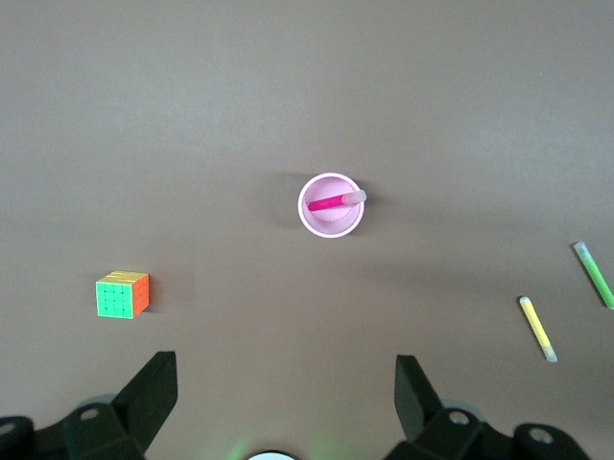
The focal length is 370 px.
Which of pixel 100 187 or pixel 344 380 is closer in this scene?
pixel 100 187

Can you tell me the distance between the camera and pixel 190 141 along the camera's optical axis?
59.9cm

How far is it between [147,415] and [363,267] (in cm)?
52.7

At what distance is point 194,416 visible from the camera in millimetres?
706

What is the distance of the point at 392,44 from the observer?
0.556 meters

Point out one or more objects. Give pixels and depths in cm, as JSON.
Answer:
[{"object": "light pink cup", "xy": [331, 232], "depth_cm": 54.0}, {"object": "pink marker", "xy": [335, 201], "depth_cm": 53.8}]

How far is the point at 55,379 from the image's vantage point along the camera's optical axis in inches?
27.61

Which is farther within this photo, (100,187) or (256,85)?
(100,187)

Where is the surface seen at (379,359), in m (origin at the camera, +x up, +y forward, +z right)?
(-0.226, 0.666, 0.125)

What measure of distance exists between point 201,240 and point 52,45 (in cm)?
38.0

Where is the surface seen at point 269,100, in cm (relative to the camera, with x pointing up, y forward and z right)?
(21.0, 58.1, -6.3)

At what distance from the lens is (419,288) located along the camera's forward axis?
0.635 metres

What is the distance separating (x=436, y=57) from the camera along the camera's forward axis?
55.7 cm

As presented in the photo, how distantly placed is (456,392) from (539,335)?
6.93 inches

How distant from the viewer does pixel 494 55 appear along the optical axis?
553 mm

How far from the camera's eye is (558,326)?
25.11 inches

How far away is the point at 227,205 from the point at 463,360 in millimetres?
496

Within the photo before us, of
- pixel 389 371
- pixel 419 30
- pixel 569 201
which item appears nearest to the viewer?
pixel 419 30
